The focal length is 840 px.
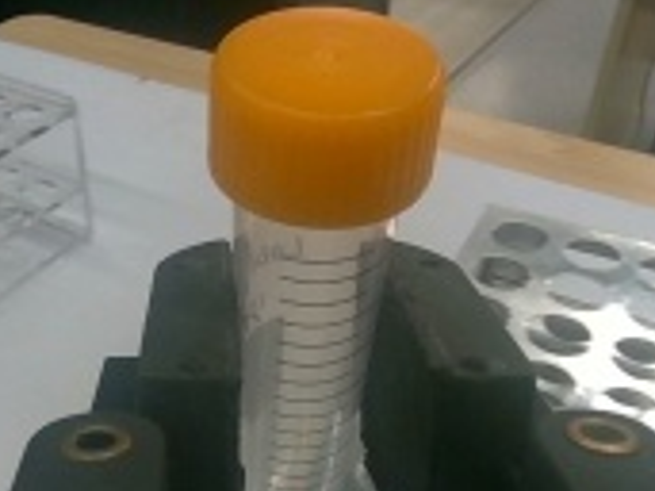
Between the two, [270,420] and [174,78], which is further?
[174,78]

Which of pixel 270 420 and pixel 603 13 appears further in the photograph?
pixel 603 13

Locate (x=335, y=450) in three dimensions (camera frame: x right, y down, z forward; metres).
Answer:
(0.001, 0.024, 0.097)

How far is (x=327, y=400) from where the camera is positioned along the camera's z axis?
0.298 feet

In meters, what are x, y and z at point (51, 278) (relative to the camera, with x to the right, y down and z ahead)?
(-0.127, 0.015, 0.373)

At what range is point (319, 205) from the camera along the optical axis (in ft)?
0.235

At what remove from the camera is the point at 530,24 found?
2.742m

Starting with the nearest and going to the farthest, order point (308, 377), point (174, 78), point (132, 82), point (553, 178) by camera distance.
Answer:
point (308, 377) < point (553, 178) < point (132, 82) < point (174, 78)

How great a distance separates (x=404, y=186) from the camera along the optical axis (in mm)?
73

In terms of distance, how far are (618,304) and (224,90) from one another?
0.215 metres

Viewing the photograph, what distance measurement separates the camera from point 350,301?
0.082 m

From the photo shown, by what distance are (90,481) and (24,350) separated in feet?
0.949

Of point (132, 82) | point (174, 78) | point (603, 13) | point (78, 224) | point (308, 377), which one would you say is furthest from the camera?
point (603, 13)

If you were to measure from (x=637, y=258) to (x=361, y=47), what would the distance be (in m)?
0.231

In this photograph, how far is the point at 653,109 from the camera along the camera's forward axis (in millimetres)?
1583

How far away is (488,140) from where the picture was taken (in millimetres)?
550

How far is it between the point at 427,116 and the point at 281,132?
0.012 meters

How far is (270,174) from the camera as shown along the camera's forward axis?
0.229 ft

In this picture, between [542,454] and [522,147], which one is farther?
[522,147]

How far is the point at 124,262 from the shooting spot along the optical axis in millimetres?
388

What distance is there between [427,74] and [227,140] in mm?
17

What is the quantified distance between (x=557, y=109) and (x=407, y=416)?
2.234m

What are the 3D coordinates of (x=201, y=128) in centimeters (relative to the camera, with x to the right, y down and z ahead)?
(-7.7, -7.0, 50.3)
